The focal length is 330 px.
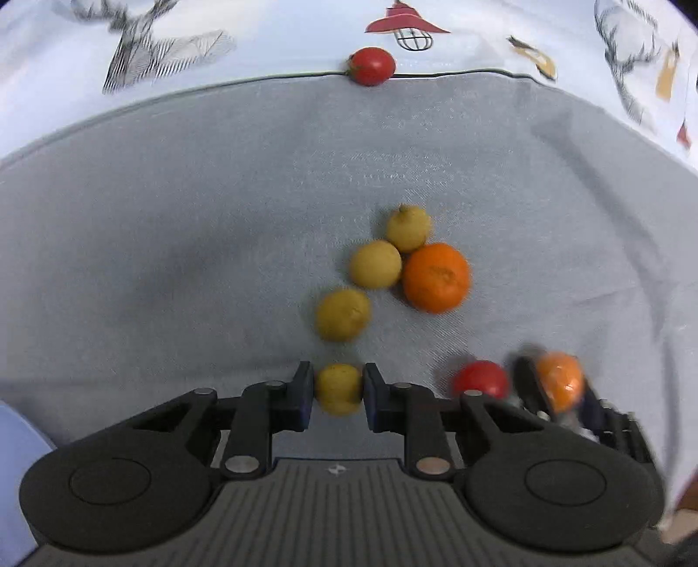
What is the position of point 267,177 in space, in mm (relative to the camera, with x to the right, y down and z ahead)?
(-42, -66, 177)

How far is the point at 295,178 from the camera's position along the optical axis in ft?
0.59

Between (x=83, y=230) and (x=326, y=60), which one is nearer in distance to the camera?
(x=83, y=230)

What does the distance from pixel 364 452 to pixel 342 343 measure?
6.1cm

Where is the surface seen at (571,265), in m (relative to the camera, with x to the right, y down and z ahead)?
(0.167, -0.019, 0.191)

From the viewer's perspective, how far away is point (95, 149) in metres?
0.17

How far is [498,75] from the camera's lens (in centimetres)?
20.3

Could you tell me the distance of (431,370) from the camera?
6.66 inches

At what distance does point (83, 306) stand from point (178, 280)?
0.07 meters

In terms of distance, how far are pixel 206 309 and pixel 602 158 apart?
34.1 cm

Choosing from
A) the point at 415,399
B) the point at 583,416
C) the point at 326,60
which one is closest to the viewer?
the point at 415,399

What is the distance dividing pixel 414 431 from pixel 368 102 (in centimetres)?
20.2

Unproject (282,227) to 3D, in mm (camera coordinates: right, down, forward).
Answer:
(-32, -35, 173)

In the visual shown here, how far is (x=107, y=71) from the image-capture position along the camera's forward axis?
0.18m

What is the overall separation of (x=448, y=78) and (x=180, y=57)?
0.21 metres

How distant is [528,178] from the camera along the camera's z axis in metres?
0.20

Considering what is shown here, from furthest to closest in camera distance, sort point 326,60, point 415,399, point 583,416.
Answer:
point 326,60 → point 583,416 → point 415,399

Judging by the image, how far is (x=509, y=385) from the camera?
0.17m

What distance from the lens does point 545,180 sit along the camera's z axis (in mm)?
200

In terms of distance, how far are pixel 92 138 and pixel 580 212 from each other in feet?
1.24

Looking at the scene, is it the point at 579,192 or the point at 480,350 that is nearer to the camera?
the point at 480,350

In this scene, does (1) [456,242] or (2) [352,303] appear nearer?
(2) [352,303]

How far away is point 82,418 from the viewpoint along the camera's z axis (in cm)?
13.8
